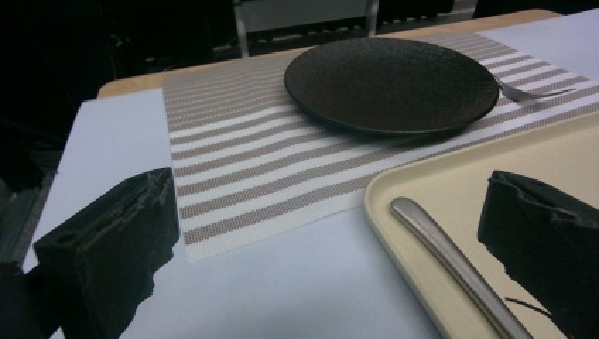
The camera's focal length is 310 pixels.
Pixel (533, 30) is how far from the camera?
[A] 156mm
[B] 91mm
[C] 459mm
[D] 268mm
C
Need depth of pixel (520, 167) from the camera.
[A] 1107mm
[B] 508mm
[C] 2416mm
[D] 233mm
D
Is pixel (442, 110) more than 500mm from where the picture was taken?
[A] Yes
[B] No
B
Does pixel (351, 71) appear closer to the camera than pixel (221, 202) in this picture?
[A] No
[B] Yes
A
